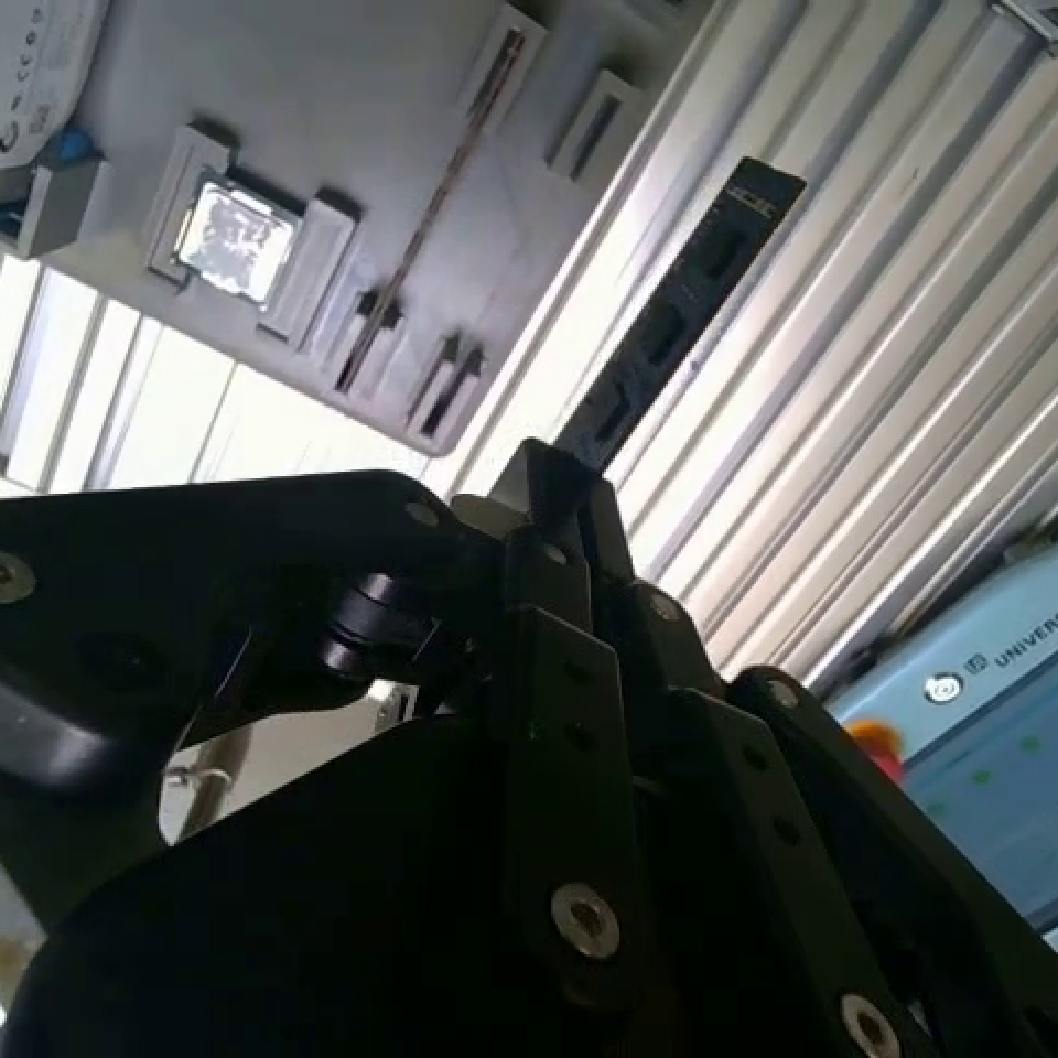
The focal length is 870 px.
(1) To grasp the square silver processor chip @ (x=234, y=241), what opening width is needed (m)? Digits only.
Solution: 0.036
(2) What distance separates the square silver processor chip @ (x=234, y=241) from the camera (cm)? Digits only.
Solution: 30.7
